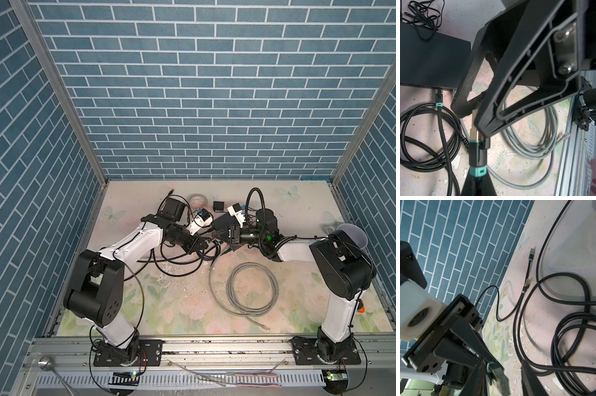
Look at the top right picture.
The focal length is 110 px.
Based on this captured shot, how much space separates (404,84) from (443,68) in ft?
0.23

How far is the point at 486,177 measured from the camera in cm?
7.2

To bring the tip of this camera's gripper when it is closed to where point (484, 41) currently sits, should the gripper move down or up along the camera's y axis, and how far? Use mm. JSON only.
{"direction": "up", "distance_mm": 101}

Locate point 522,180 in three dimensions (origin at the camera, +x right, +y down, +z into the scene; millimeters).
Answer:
(52, 170, 246)

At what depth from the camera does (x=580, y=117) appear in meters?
0.42

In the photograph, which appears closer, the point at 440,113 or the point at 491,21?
the point at 491,21

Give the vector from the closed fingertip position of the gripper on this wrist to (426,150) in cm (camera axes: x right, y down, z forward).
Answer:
(-9.6, 2.3, 6.7)

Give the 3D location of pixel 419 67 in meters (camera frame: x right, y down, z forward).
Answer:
(-0.130, -0.048, 0.165)

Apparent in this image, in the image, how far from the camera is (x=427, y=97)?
0.18 meters

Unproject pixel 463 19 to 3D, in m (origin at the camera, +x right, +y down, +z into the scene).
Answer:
(-0.088, -0.185, 0.278)

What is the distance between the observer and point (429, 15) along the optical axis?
8.98 inches

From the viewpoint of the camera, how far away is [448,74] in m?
0.19

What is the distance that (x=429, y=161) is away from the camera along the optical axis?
0.479 feet

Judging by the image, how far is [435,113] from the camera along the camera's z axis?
0.17 m

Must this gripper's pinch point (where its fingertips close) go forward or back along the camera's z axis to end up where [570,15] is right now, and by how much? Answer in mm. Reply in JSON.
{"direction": "back", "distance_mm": 26}

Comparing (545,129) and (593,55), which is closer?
(593,55)

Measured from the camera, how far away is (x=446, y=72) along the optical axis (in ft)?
0.62

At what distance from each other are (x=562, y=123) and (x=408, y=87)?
41.8cm

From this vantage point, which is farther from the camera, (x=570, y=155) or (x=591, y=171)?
(x=591, y=171)

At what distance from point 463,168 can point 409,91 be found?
159 mm

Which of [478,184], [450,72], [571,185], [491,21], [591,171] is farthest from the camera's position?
[591,171]

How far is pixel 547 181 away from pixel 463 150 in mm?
232

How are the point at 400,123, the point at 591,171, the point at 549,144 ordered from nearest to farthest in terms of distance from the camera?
the point at 400,123 → the point at 549,144 → the point at 591,171

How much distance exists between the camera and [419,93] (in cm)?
17.4

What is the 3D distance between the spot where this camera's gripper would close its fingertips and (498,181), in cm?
16.0

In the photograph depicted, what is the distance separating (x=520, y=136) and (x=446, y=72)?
0.21 m
